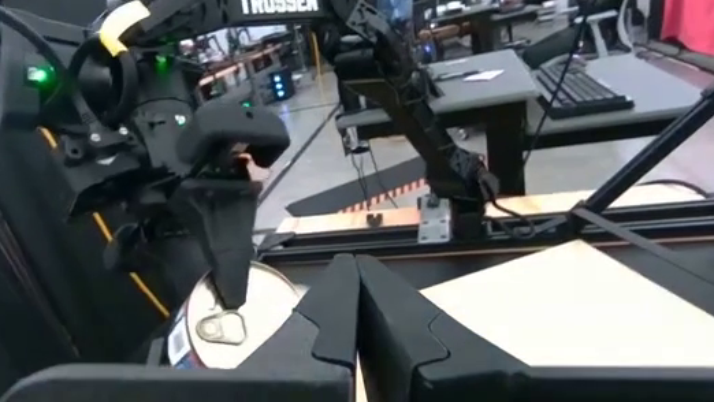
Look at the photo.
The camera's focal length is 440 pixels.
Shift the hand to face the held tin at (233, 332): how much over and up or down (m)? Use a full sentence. Before approaching the held tin at (233, 332), the arm must first move 0.058 meters left and 0.101 meters down.
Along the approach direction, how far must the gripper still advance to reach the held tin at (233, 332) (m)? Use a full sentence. Looking down the gripper's axis, the fingertips are behind the held tin at (233, 332) by 0.117 meters.
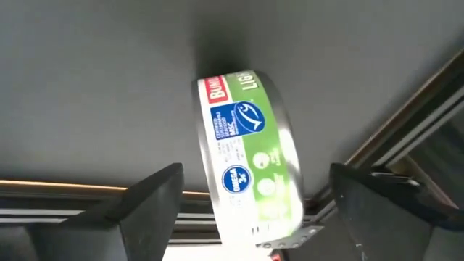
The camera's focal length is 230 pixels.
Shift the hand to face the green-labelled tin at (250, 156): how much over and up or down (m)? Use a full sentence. Before approaching the green-labelled tin at (250, 156), the arm must first move 0.003 meters left and 0.010 meters up.
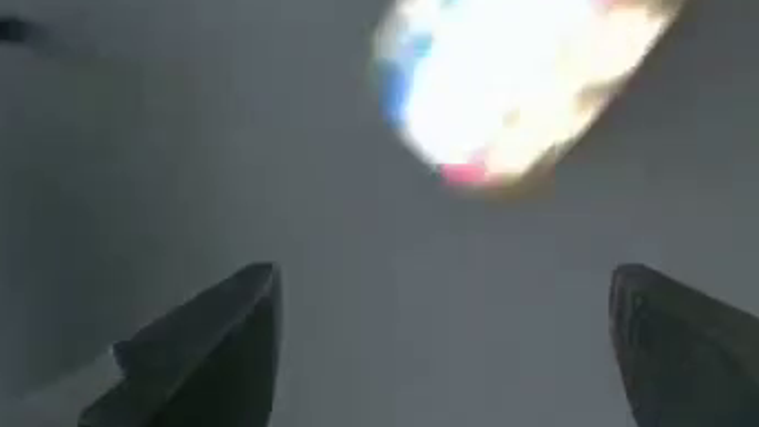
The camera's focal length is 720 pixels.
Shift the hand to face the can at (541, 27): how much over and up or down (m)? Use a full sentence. Before approaching the can at (541, 27), the arm must first move 0.025 meters right and 0.033 meters up.
